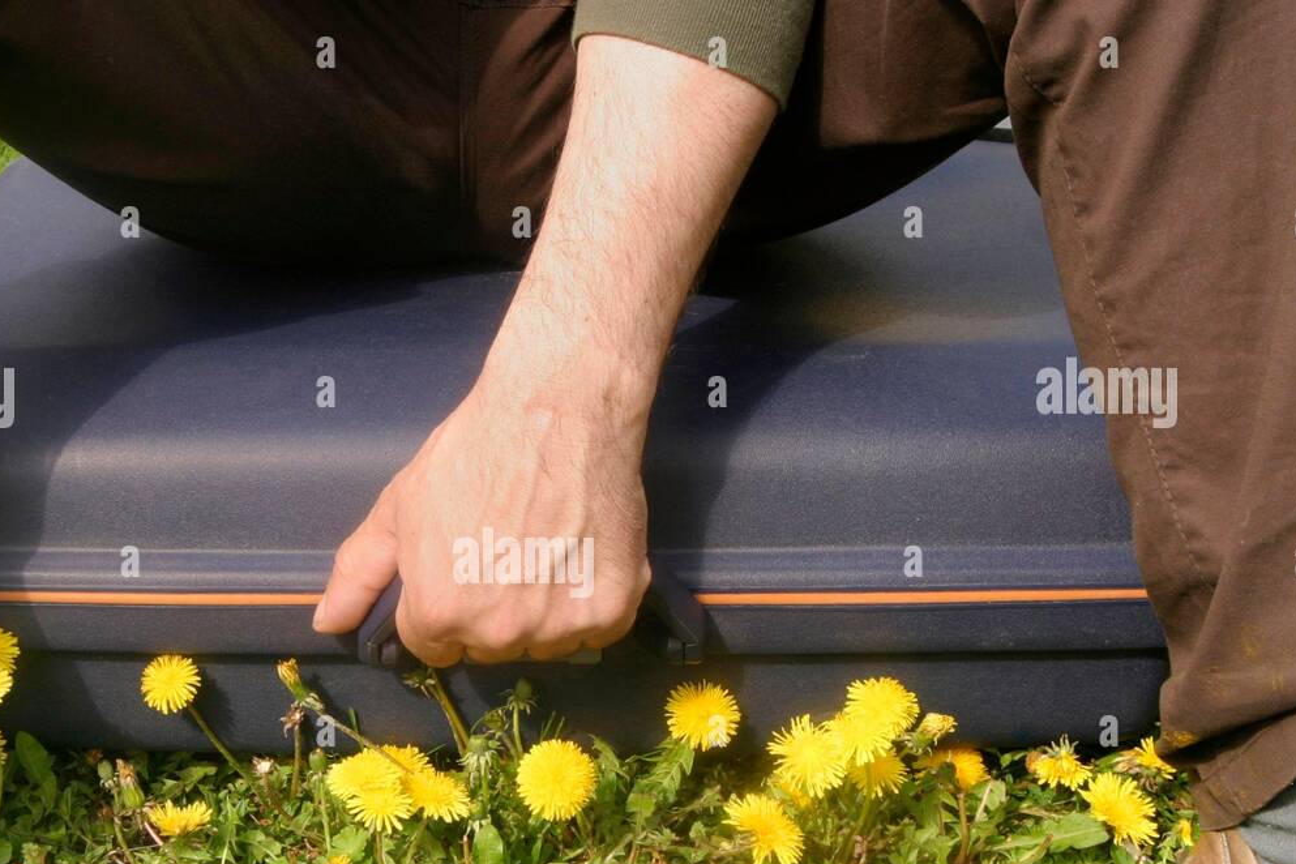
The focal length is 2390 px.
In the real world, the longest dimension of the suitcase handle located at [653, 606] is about 164 mm.
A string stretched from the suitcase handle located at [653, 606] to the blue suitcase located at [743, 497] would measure 69 mm.
